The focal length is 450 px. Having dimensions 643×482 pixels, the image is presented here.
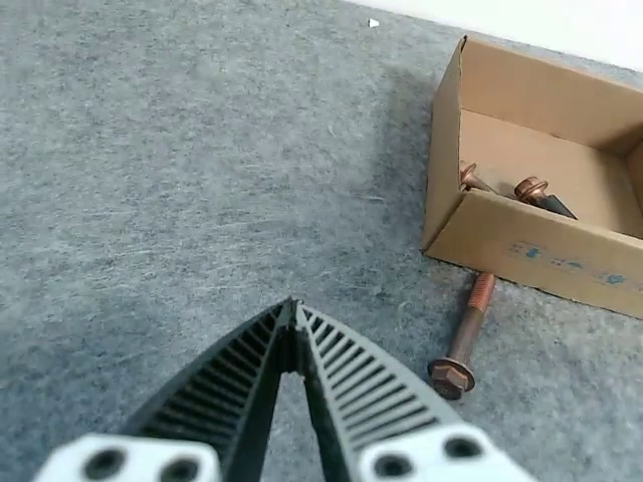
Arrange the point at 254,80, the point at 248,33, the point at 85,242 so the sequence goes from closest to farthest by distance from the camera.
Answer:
the point at 85,242 → the point at 254,80 → the point at 248,33

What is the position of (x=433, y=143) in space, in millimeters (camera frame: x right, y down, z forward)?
(72, -63, 290)

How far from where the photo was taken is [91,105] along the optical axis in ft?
0.837

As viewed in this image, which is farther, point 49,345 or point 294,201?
point 294,201

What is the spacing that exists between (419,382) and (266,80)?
0.256m

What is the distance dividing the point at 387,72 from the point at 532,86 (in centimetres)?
10.2

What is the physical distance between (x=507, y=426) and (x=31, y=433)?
0.609ft

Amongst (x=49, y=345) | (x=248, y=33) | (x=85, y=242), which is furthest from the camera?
(x=248, y=33)

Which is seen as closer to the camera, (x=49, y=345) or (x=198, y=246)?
(x=49, y=345)

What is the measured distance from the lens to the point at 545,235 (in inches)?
8.35

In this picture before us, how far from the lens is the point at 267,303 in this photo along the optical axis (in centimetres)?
20.5

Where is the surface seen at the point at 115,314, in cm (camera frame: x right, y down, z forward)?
(-8.5, 3.0, 18.8)

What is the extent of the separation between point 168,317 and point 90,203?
72 millimetres

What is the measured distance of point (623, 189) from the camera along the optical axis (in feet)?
1.019

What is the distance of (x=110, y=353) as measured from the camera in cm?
17.8

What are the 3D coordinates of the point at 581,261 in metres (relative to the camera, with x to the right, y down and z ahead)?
(0.126, 0.010, 0.221)

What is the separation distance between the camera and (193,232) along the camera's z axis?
0.721 feet

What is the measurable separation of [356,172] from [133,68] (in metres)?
0.152

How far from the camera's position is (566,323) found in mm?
236

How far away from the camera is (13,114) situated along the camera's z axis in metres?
0.239

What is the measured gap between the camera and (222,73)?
0.978 ft

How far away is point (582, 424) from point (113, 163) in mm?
258
